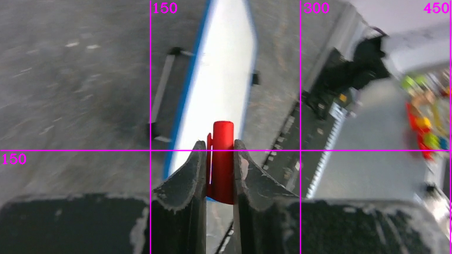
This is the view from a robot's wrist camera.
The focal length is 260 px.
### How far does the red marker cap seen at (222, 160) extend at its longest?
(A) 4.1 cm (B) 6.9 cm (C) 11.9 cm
A

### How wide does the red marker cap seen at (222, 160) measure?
1.1 cm

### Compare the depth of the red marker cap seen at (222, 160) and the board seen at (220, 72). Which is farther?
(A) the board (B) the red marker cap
A

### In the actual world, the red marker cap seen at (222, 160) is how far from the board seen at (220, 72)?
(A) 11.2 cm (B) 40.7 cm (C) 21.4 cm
C

